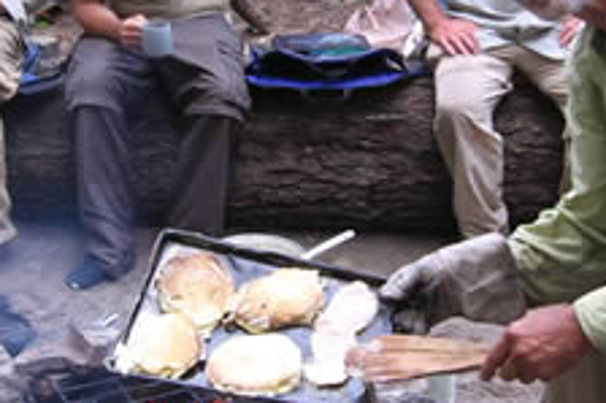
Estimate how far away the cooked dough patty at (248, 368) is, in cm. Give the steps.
Edges: (205, 364), (303, 364)
Physical size ≈ 23.7 cm
Apparent size = 303 - 205 = 98 px
Focal length ≈ 990 px
Distance = focal length × physical size / apparent size = 990 × 23.7 / 98 = 239.4 cm
